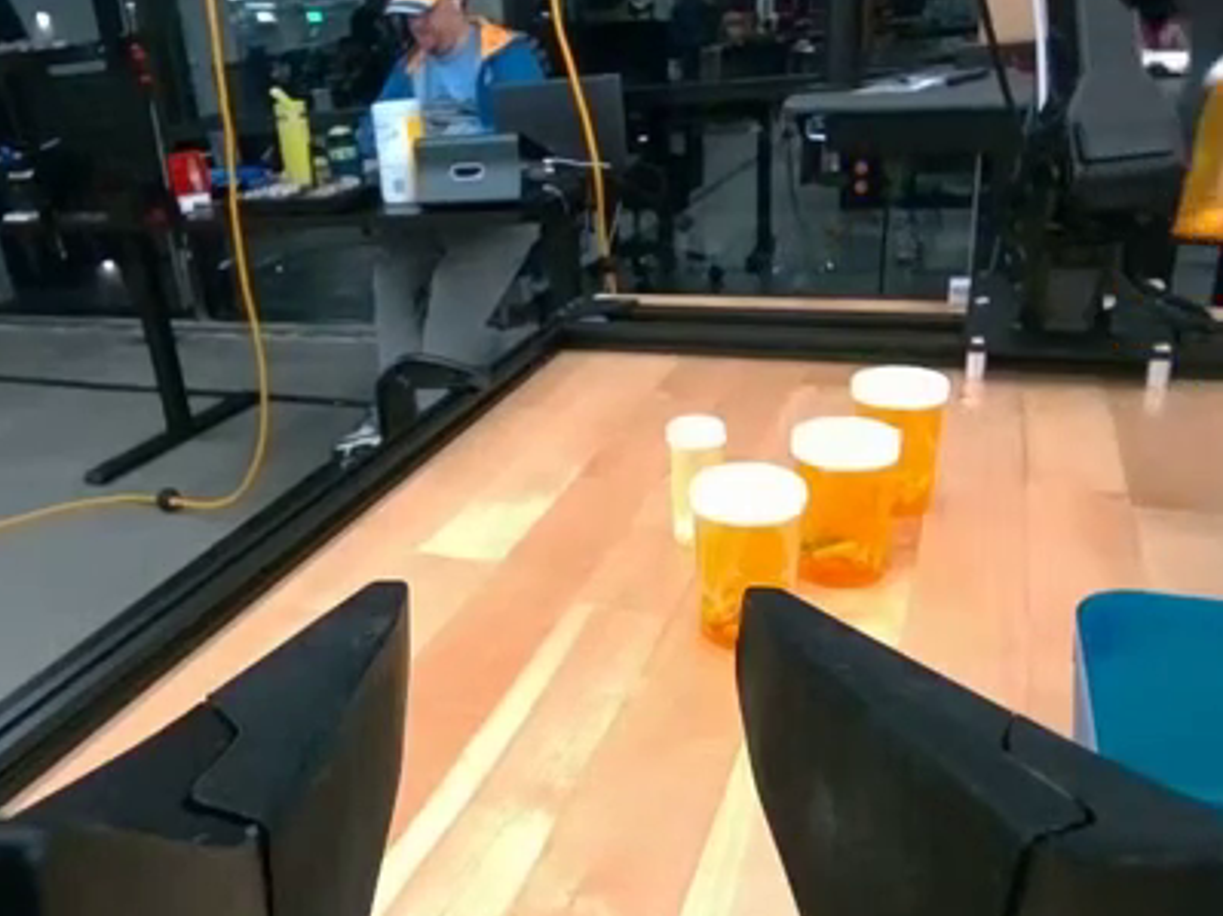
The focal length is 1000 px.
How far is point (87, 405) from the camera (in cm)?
364.3
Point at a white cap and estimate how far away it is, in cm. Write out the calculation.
Pixel: (844, 442)
Edges: (792, 444), (899, 444)
Span in the image = 899 - 792 = 107 px
Actual span ≈ 4.5 cm
Depth = focal length × actual span / span in the image = 1000 × 4.5 / 107 = 42.1 cm
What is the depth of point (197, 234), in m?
2.47
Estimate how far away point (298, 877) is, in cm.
6.7
